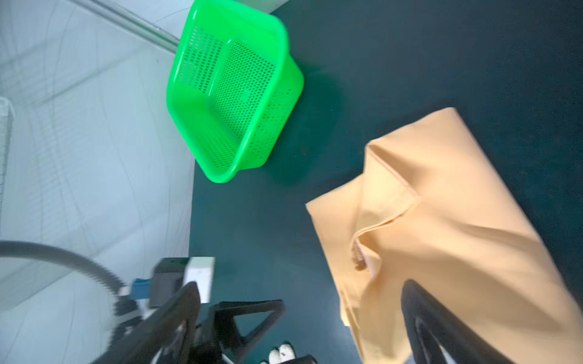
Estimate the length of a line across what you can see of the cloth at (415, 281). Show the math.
Actual span ≈ 22.2 cm
Opposite edges: (342, 318), (531, 225)
Span in the image = √((531 − 342)² + (318 − 225)²) = 211 px
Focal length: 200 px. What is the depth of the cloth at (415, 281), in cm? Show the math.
Distance = focal length × actual span / span in the image = 200 × 22.2 / 211 = 21.0 cm
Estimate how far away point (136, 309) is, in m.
0.166
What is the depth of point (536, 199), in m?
0.194
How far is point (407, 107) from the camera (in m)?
0.269
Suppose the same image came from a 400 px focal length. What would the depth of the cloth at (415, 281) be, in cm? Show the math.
Distance = focal length × actual span / span in the image = 400 × 22.2 / 211 = 42.1 cm
